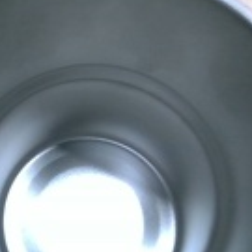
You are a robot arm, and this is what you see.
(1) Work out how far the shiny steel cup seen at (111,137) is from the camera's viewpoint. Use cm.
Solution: 11.7
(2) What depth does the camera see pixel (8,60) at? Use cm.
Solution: 9.6
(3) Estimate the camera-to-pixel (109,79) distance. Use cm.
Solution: 11.1
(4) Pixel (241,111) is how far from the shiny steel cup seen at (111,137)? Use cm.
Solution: 3.8
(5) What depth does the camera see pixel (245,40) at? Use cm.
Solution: 8.7
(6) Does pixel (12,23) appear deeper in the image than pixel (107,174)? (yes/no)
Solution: no
